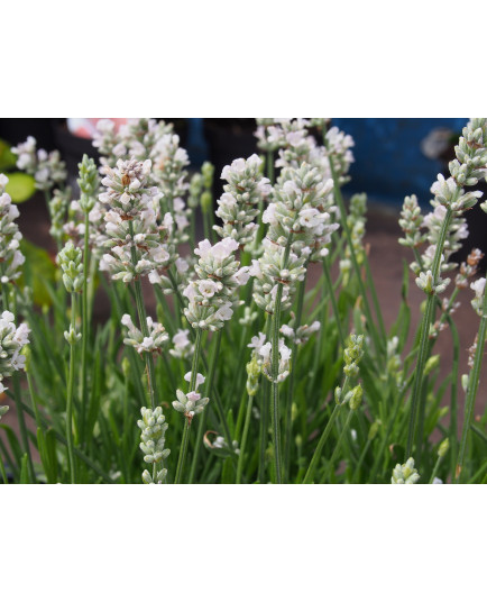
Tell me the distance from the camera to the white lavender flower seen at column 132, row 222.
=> I'd say 37.7 centimeters.
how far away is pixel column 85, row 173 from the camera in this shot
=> 42.0 centimeters from the camera.
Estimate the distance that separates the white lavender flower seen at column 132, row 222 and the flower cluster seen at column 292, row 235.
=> About 5.6 centimeters, straight-line.
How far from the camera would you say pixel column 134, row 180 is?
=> 36.5 centimeters.
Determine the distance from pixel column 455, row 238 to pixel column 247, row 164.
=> It comes to 11.4 centimeters.
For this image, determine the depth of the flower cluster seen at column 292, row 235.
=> 36.1 centimeters, roughly.
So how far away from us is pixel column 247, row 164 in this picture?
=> Pixel column 247, row 164 sits about 38.6 centimeters away.
